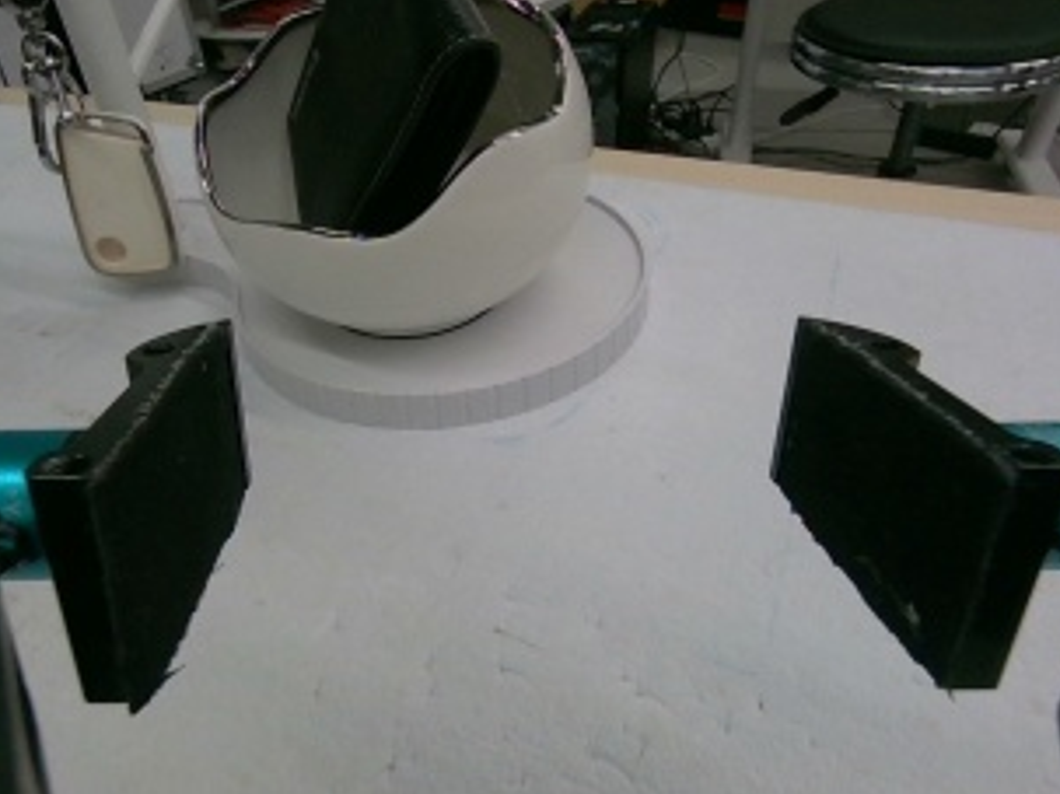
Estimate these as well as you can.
Query: Quick one: tapping the tag at (110, 166) to move it nearer the wallet. left or right side, as seen in the image?
Result: left
Query: After turning this image a quarter turn clockwise, is the tag at (110, 166) above or below the wallet?
Result: above
Query: Suppose a depth sensor's output is colored so far things are bright and near things are dark. Which of the tag at (110, 166) or the wallet shows up darker?
Result: the wallet
